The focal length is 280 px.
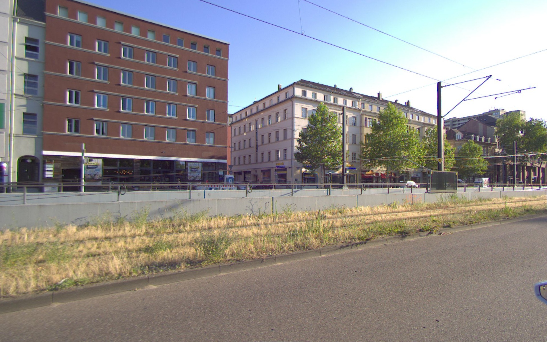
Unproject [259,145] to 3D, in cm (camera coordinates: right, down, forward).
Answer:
(-322, -541, 5684)

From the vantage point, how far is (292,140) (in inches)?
1854

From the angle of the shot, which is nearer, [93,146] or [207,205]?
[207,205]

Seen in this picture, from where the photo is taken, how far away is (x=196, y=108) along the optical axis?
3842 centimetres

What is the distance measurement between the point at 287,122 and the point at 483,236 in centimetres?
4248

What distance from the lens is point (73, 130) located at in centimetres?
3127

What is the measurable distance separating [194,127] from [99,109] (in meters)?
11.0

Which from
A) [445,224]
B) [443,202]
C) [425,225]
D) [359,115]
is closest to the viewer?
[425,225]

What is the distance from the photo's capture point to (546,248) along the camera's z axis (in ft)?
19.4

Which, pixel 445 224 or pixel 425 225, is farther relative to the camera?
pixel 445 224

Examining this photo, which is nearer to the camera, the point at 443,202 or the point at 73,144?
the point at 443,202

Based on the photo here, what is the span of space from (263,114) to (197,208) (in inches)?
1902

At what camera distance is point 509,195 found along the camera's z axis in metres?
20.2

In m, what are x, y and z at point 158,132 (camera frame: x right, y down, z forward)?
(-14.92, -4.91, 35.82)

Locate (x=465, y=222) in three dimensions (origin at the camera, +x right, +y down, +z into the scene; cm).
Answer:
(574, 143, 848)

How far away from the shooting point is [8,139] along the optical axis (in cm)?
2841

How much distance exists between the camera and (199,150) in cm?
3855

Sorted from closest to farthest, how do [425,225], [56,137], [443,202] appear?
[425,225], [443,202], [56,137]

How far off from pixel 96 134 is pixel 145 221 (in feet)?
98.8

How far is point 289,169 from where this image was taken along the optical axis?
4767 cm

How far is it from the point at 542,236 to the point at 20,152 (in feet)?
131

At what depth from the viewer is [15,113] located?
28802 millimetres

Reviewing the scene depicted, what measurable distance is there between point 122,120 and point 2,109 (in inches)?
415
